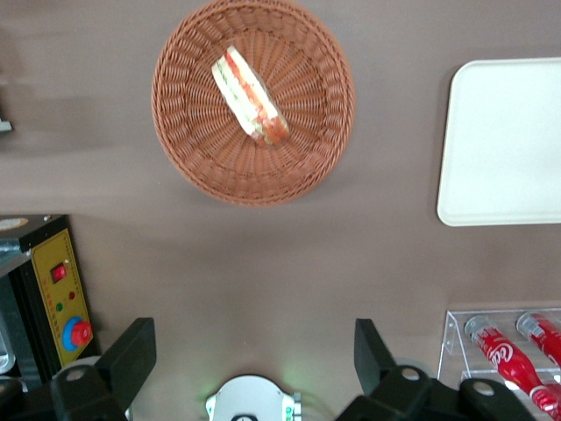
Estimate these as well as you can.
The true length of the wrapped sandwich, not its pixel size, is 5.7 inches.
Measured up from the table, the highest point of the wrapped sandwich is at 3.1 inches.
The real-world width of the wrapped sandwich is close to 2.2 inches.
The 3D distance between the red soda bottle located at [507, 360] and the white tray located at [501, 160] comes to 13.3 inches.
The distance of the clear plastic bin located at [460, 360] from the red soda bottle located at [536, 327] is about 6.0 inches.
